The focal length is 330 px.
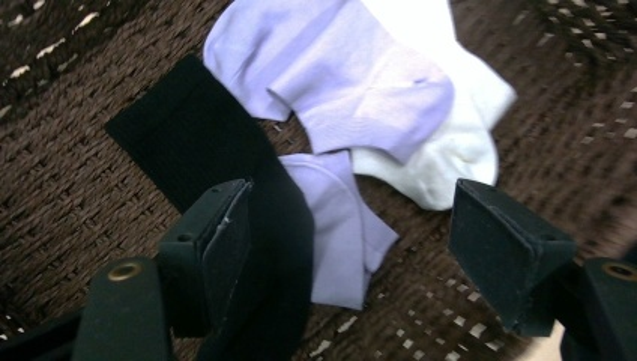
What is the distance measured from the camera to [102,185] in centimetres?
20.3

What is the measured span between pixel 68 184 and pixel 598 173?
28.3 cm

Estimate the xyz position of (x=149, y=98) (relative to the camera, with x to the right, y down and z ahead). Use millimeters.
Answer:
(-103, -50, 198)

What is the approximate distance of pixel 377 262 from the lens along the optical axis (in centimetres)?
20.4

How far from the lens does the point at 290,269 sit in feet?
0.590

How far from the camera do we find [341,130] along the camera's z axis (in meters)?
0.202

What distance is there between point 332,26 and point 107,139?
0.515 feet

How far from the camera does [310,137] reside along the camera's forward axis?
202 millimetres

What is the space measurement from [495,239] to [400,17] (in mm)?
179

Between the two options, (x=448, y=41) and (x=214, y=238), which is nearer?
(x=214, y=238)

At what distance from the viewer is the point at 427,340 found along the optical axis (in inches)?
5.73

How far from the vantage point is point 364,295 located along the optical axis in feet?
0.654

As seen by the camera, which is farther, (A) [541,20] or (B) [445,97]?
(A) [541,20]

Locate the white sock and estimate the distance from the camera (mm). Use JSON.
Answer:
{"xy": [451, 142], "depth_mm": 203}

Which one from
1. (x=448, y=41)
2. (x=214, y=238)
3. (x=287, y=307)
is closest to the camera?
(x=214, y=238)

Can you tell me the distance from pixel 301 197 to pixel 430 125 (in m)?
0.091

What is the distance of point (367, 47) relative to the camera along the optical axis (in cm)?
20.1

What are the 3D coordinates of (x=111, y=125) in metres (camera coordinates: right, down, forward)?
(-0.123, -0.033, 0.193)

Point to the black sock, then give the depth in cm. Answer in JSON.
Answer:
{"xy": [218, 164], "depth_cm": 20.5}

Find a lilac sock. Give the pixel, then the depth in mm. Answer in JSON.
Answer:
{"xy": [338, 226], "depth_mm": 204}
